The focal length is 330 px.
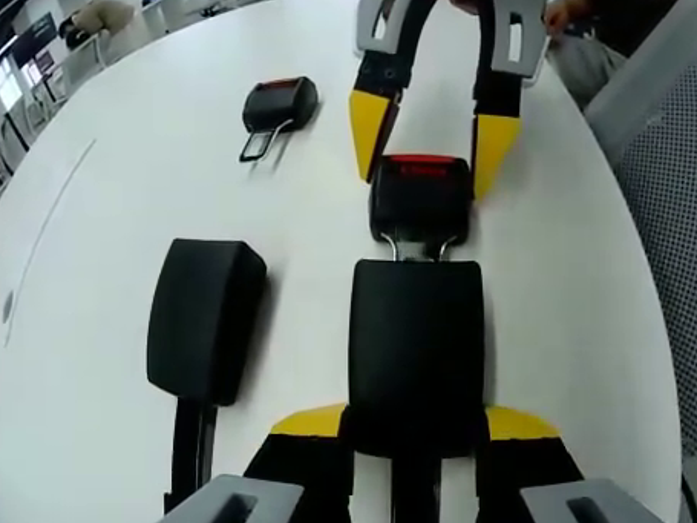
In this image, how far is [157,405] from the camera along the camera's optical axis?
0.475 feet

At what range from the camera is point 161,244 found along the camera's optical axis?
0.198 metres

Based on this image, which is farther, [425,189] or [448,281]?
[425,189]

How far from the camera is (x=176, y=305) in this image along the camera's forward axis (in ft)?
0.448

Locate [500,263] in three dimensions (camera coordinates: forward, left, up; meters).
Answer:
(0.151, -0.076, -0.001)

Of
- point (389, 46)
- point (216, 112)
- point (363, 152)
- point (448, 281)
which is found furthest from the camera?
point (216, 112)

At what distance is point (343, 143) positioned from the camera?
8.32 inches

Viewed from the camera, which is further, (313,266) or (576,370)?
(313,266)

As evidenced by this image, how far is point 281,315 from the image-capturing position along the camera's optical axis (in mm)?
158

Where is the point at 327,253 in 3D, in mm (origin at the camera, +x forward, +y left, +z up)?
(171, 11, 4)

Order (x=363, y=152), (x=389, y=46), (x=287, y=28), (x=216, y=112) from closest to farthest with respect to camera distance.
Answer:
(x=389, y=46)
(x=363, y=152)
(x=216, y=112)
(x=287, y=28)

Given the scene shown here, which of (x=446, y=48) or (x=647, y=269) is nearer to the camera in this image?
(x=647, y=269)

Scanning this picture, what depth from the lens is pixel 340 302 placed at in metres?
0.156

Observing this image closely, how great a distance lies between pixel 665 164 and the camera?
139 mm

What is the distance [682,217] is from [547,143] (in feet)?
0.378

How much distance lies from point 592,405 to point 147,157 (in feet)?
1.237

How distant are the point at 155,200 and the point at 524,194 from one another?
10.39 inches

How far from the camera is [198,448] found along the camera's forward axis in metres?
0.125

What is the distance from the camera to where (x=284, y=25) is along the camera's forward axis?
379 mm

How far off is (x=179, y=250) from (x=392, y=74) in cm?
14.0

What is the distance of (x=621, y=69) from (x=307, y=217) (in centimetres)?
27.2

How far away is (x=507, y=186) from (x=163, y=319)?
0.659 ft

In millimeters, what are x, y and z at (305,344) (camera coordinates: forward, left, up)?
(149, 21, -39)
